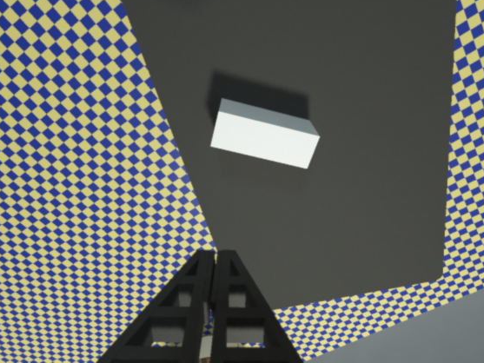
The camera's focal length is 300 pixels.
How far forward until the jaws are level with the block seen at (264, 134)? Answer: The block seen at (264, 134): 11.2 cm.
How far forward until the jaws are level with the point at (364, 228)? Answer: The point at (364, 228): 15.1 cm.
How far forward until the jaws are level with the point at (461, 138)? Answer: The point at (461, 138): 15.3 cm.
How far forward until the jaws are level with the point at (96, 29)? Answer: The point at (96, 29): 14.7 cm.
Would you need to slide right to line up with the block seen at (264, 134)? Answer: Yes
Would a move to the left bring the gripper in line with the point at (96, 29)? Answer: Yes
